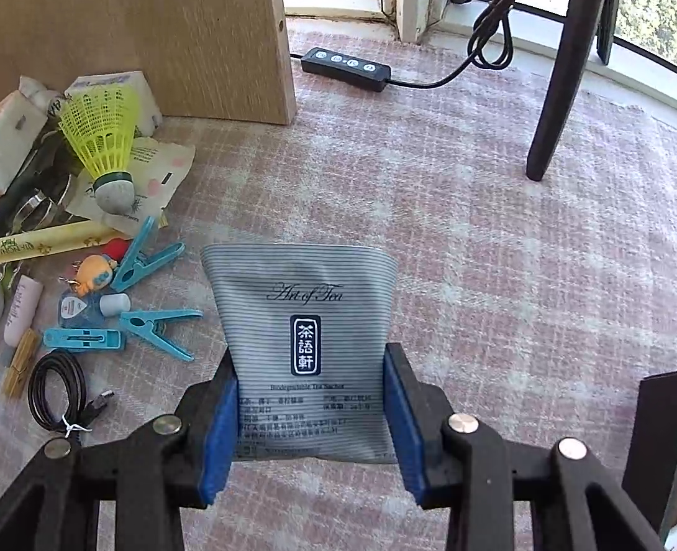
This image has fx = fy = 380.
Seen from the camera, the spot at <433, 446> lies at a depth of 2.9 inches.
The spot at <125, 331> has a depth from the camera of 8.3 inches.
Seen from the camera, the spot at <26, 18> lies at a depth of 6.8 inches.
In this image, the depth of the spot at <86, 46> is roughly 7.9 inches.
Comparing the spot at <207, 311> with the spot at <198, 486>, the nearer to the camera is the spot at <198, 486>.
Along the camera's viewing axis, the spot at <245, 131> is 9.9 inches out.
